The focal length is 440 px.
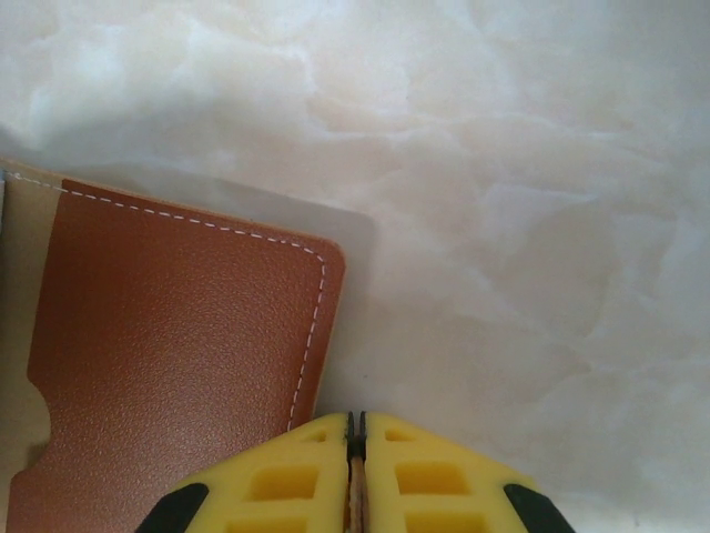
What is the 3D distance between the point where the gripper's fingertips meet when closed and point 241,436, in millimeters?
27

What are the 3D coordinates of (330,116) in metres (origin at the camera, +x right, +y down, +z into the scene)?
(-0.005, -0.032, 0.089)

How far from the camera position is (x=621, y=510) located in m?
0.093

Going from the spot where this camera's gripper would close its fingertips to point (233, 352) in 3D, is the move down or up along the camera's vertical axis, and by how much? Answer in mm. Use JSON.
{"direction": "up", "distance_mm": 17}

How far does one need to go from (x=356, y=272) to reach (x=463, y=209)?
1.00 inches

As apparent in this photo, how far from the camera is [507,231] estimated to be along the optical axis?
89mm

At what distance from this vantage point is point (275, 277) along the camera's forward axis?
93mm

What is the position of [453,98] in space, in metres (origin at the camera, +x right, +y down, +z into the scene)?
(0.020, -0.034, 0.087)

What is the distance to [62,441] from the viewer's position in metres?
0.102

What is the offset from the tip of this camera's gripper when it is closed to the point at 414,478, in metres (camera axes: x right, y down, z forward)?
(0.009, -0.001, -0.022)

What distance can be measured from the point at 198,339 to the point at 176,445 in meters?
0.027

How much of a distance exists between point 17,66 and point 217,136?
47 mm

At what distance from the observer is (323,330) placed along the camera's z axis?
93mm

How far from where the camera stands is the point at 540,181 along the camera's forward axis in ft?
0.286

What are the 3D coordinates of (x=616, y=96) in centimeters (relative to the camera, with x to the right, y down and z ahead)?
(5.1, -3.4, 8.4)

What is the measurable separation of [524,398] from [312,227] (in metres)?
0.058

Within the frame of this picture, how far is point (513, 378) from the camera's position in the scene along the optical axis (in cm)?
9.2

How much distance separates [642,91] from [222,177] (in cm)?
8.6

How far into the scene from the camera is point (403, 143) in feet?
0.290

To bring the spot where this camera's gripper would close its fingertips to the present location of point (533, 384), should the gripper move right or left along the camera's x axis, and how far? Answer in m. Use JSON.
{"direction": "right", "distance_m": 0.037}

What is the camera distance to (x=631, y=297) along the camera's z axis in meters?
0.088

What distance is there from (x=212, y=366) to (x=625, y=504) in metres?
0.095
